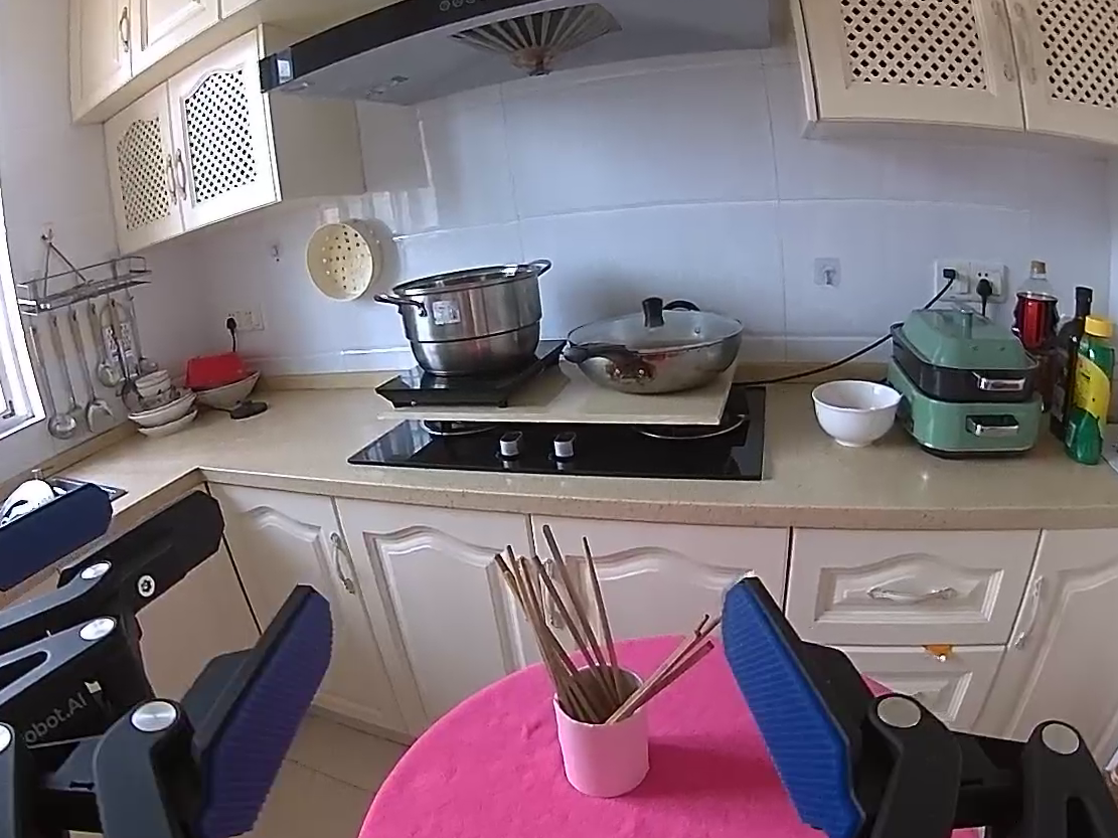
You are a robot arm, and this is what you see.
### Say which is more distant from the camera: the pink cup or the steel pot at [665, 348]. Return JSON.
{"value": "steel pot"}

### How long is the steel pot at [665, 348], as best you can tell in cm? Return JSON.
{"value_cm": 30.0}

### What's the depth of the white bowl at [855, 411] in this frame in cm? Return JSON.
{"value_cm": 87.6}

